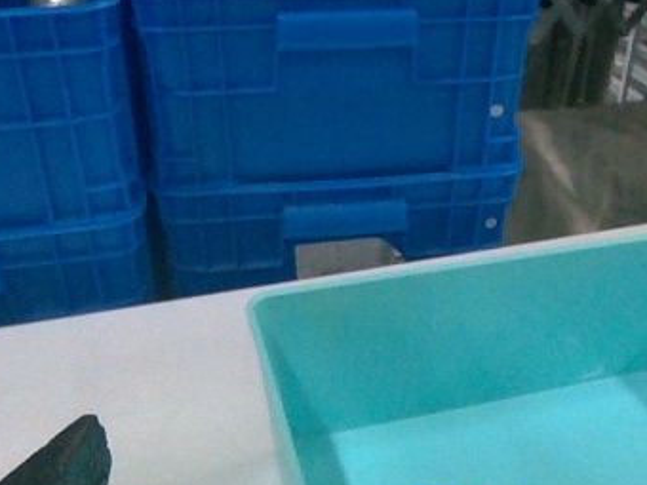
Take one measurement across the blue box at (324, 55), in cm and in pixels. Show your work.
Actual size ≈ 29.8 cm
Edge pixels: (145, 71), (526, 37)
Apparent size = √((526 - 145)² + (71 - 37)²) = 383 px
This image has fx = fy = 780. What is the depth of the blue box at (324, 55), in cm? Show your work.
Distance = focal length × actual size / apparent size = 780 × 29.8 / 383 = 60.7 cm
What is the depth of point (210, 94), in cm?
58.7
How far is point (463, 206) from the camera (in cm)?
67.8
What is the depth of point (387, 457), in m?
0.432
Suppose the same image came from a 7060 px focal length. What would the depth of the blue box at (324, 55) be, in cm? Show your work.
Distance = focal length × actual size / apparent size = 7060 × 29.8 / 383 = 549.3 cm
